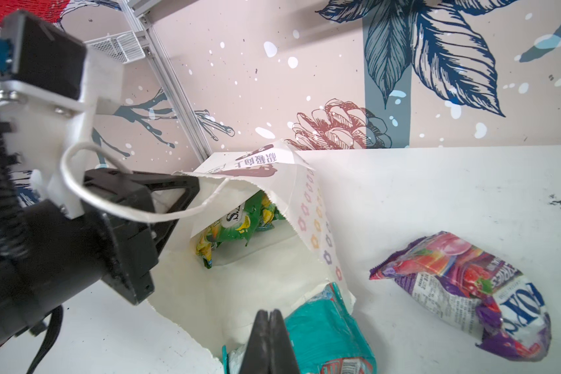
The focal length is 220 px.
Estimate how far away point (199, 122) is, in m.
0.763
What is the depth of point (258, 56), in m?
0.538
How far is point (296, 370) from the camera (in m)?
0.064
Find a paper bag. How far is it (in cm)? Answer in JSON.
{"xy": [271, 274], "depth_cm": 34.3}
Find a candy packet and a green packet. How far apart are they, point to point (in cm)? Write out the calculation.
Candy packet: at (479, 293), depth ≈ 18.0 cm
Green packet: at (235, 226), depth ≈ 34.3 cm
Gap in the image plane ≈ 22.4 cm
Depth gap = 34.3 - 18.0 = 16.3 cm
Straight-line distance = √(gap in the image plane² + depth gap²) = √(22.4² + 16.3²) = 27.7 cm
